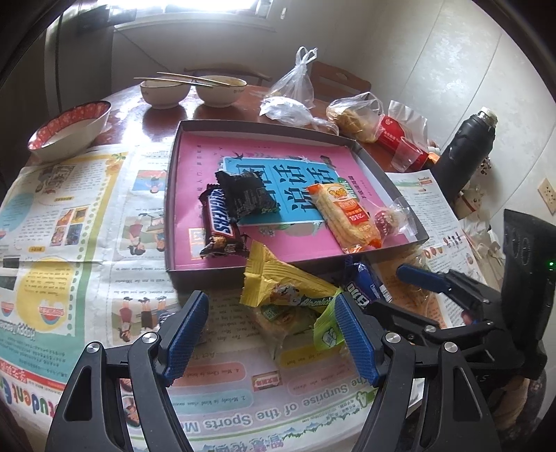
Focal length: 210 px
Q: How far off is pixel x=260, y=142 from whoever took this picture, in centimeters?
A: Roughly 29.8 centimeters.
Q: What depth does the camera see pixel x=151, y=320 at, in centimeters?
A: Roughly 13.5 centimeters.
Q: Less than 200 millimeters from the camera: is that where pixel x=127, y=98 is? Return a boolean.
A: False
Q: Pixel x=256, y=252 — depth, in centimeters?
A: Roughly 12.9 centimeters.
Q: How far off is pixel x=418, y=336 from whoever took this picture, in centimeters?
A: Roughly 9.7 centimeters.
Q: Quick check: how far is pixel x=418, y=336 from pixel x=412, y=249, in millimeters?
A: Roughly 171 millimeters.
